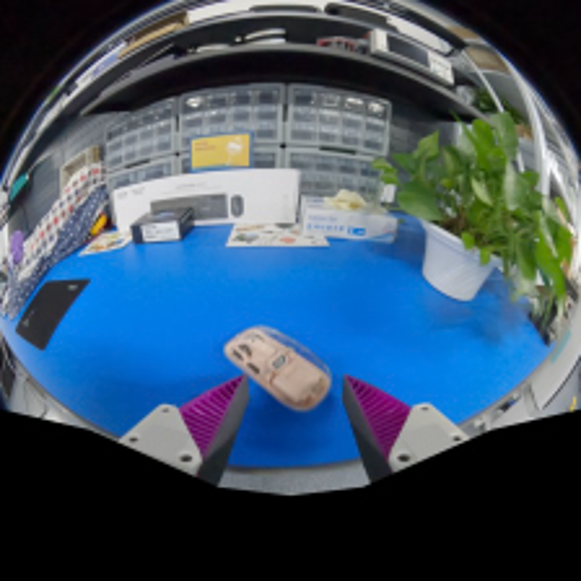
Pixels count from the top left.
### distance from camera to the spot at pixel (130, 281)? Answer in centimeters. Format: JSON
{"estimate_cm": 33.1}

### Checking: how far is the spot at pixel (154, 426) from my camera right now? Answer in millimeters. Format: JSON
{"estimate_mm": 75}

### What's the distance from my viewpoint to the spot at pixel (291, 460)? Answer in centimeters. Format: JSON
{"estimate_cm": 14.0}

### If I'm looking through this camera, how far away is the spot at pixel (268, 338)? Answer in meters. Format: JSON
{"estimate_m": 0.227}

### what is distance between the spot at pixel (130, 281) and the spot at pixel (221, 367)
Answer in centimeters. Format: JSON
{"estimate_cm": 26.3}

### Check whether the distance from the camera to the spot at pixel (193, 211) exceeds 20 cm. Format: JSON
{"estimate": true}

